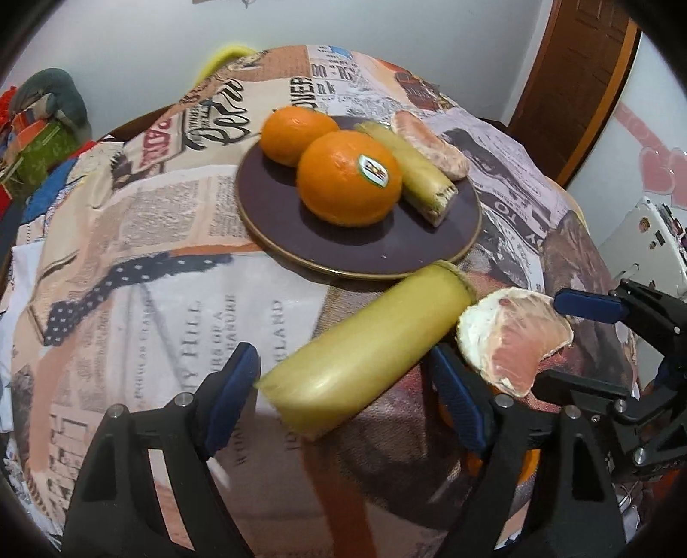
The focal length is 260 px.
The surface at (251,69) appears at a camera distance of 38.1 centimeters.
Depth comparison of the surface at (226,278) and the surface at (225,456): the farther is the surface at (226,278).
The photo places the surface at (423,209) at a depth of 17.5 centimeters.
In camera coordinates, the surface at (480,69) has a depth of 127.6 centimeters.
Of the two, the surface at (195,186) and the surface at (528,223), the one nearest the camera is the surface at (195,186).
